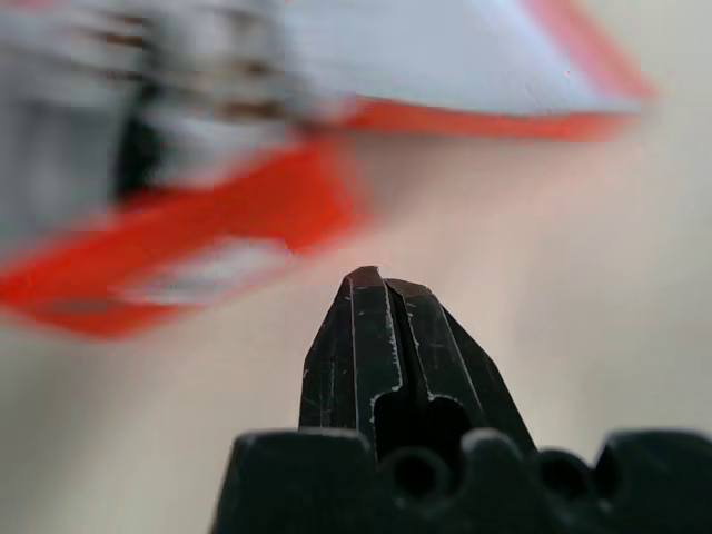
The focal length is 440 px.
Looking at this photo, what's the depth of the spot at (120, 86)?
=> 0.17 m
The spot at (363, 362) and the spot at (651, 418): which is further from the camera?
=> the spot at (651, 418)
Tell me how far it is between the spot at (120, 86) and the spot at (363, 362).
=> 0.16 m
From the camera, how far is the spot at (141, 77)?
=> 0.17 m
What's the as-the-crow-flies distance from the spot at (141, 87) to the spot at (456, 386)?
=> 0.17 m
